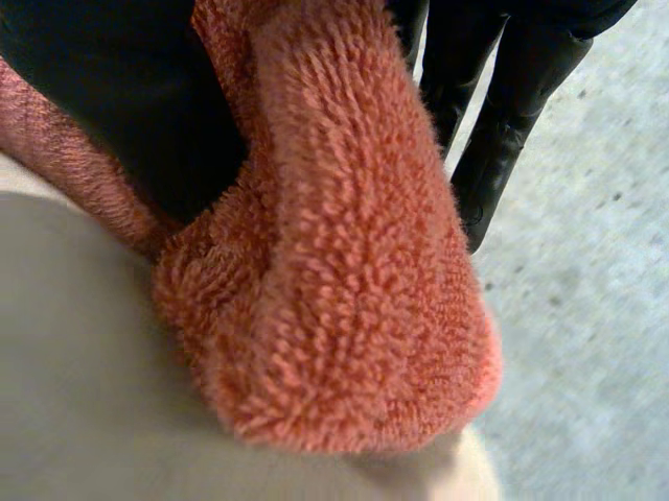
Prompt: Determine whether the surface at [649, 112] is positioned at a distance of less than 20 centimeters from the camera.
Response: no

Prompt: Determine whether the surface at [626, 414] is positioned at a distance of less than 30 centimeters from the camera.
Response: no

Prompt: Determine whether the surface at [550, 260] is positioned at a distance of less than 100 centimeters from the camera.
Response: yes

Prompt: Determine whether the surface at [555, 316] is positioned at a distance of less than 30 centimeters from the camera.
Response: no

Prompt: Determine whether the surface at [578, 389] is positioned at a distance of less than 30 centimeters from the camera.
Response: no

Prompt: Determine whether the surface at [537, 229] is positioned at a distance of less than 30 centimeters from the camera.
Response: no

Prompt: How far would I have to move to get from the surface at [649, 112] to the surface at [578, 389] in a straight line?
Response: 33.6 centimeters

